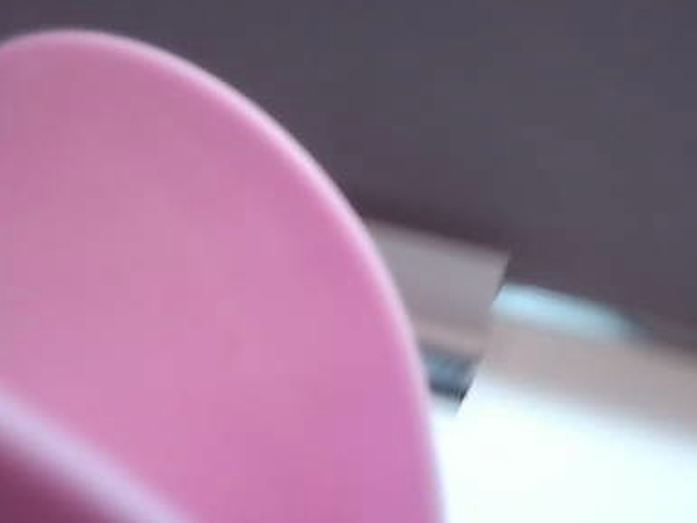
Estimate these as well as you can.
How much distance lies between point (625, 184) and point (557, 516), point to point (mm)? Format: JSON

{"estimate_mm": 214}

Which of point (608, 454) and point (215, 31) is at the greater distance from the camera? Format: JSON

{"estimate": "point (215, 31)"}

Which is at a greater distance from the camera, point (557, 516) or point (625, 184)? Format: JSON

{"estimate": "point (625, 184)"}

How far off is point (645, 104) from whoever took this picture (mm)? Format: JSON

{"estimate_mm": 494}

